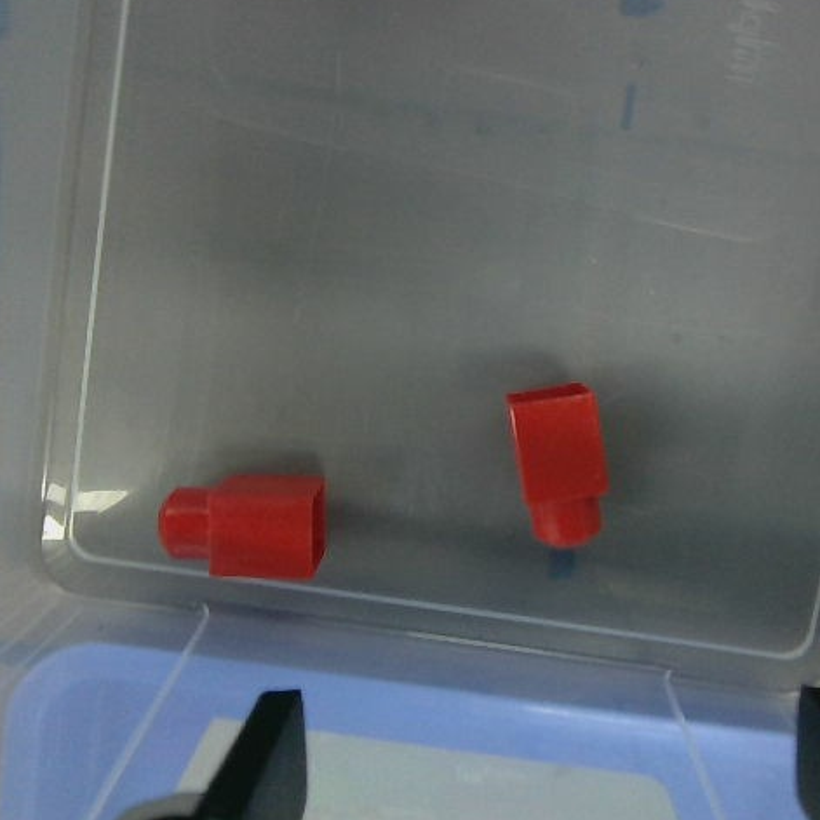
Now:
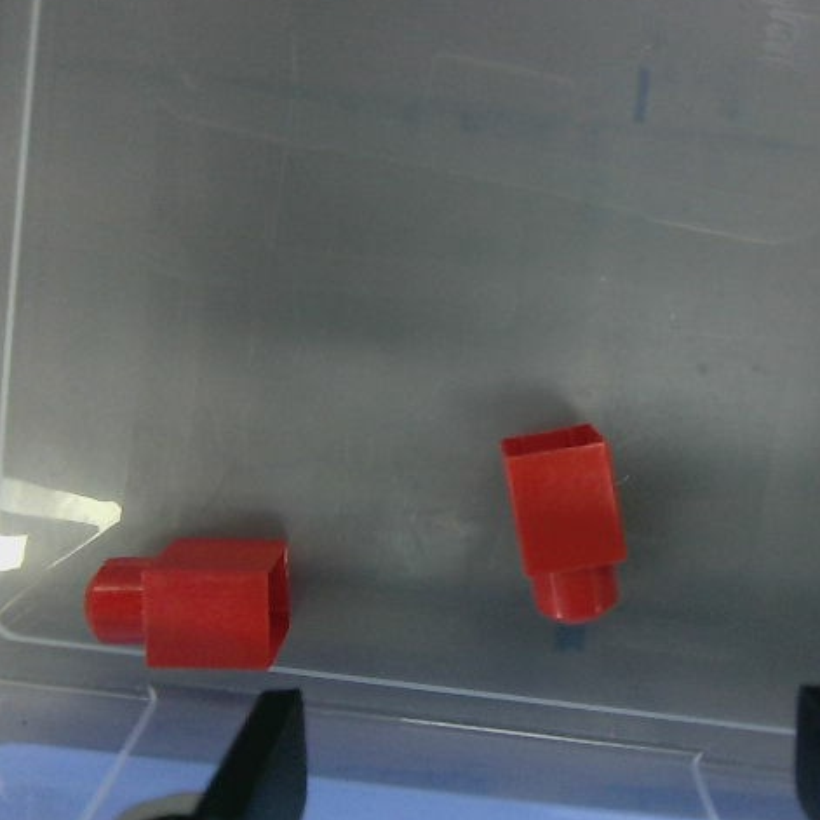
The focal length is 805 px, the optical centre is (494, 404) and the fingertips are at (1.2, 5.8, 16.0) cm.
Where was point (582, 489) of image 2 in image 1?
[574, 432]
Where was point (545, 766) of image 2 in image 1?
[538, 674]
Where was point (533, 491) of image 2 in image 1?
[533, 434]
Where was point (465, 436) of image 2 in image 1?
[474, 392]
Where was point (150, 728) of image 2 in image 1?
[206, 635]
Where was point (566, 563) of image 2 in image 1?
[560, 494]
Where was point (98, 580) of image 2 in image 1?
[169, 504]
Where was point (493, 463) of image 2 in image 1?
[498, 415]
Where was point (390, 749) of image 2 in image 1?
[408, 657]
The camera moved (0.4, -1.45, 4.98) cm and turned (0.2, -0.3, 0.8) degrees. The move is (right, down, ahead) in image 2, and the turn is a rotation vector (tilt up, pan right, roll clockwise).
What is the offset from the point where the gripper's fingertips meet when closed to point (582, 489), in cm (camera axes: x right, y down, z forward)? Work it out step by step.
In image 1: (574, 432)
Lens distortion: small
Without the rotation = (574, 432) rotated by (-0.2, 0.3, -0.8) degrees = (579, 434)
Shift in y = 434 - 489 = -55 px
Pixels from centre = 434 - 404 = 30 px
Depth = (focal length · move down - pixels from centre · move ahead) / shift = (805 · (-1.45) - 30 · 4.98) / (-55) = (-1167.25 - 149.4) / (-55) = -1316.65 / (-55) = 23.9 cm
Right of the camera = (x - centre x) · depth / focal length = (582 - 494) · 23.9 / 805 = 2.6 cm
Down from the camera = (y - centre y) · depth / focal length = (489 - 404) · 23.9 / 805 = 2.5 cm
Offset = (right, down, depth) - fingertips = (2.6, 2.5, 23.9) - (1.2, 5.8, 16.0) = (1.4, -3.3, 7.9) cm
Would closing now pinch that exact spot? no
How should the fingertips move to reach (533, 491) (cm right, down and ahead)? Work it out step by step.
In image 1: (533, 434)
Lens distortion: small
Without the rotation = (533, 434) rotated by (-0.2, 0.3, -0.8) degrees = (538, 436)
Shift in y = 436 - 491 = -55 px
Pixels from centre = 436 - 404 = 32 px
Depth = (focal length · move down - pixels from centre · move ahead) / shift = (805 · (-1.45) - 32 · 4.98) / (-55) = (-1167.25 - 159.36) / (-55) = -1326.61 / (-55) = 24.1 cm
Right of the camera = (x - centre x) · depth / focal length = (533 - 494) · 24.1 / 805 = 1.2 cm
Down from the camera = (y - centre y) · depth / focal length = (491 - 404) · 24.1 / 805 = 2.6 cm
Offset = (right, down, depth) - fingertips = (1.2, 2.6, 24.1) - (1.2, 5.8, 16.0) = (0.0, -3.2, 8.1) cm
Would closing now pinch that exact spot? no
